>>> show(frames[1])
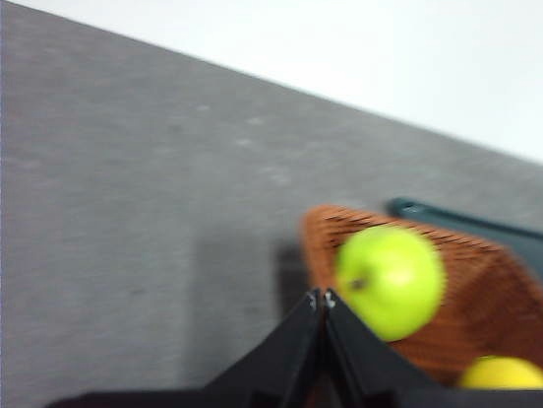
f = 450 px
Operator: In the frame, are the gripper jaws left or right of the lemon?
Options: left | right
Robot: left
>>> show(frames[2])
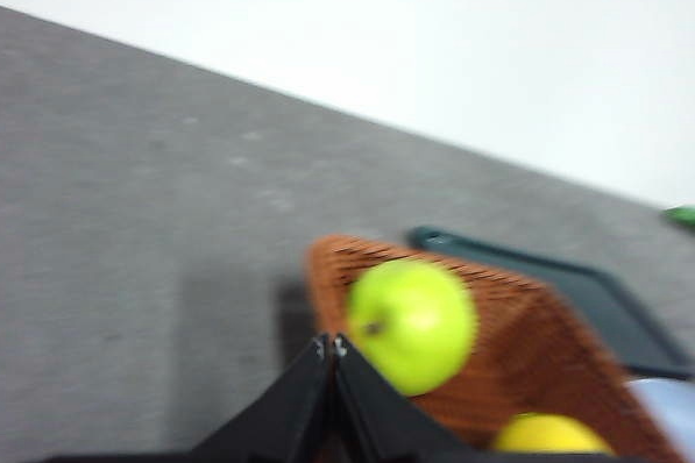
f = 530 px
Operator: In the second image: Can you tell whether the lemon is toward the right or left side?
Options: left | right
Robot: right
